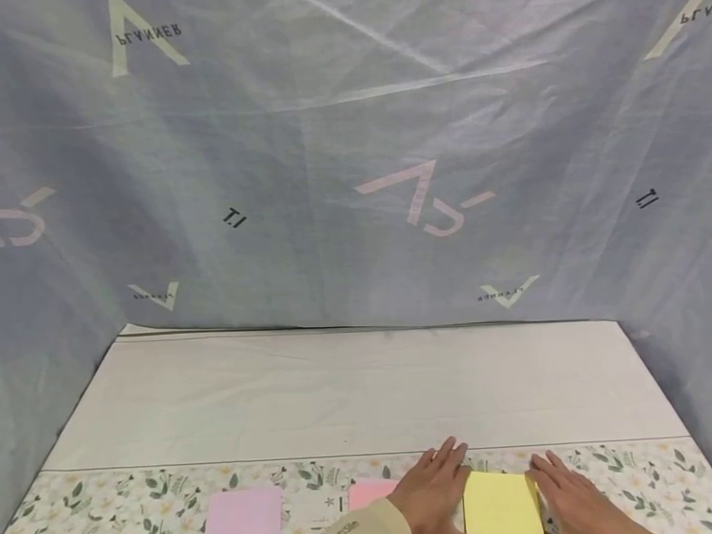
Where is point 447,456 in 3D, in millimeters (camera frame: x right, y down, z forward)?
(130, 298, 633)

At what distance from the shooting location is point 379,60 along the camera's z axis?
18.96 inches

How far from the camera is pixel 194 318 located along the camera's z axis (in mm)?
887

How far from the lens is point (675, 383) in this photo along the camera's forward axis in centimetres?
76.3

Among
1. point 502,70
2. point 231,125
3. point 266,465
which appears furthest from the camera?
point 266,465

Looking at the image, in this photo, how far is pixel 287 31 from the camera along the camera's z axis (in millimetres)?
454

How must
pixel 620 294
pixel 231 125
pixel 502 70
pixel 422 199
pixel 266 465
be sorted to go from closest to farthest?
pixel 502 70
pixel 231 125
pixel 422 199
pixel 266 465
pixel 620 294

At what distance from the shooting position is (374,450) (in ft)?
2.308

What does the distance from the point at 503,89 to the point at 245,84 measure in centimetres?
29.4

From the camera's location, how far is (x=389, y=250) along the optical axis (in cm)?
70.0

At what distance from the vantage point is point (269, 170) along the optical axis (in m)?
0.598

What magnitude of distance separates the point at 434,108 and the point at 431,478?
51.6cm

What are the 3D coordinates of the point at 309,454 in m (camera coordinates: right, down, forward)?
(-0.071, 0.323, 0.703)

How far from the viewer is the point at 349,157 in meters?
0.578

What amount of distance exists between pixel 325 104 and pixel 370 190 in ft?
0.474

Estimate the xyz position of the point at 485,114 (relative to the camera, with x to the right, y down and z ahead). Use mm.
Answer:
(156, -203, 528)

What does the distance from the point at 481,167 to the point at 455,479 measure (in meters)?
0.458

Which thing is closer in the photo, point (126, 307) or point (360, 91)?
point (360, 91)

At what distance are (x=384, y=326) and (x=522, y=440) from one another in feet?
1.062

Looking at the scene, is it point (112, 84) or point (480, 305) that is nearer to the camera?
point (112, 84)

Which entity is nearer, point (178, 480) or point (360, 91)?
point (360, 91)

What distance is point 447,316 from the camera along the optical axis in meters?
0.843

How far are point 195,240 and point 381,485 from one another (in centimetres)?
49.1
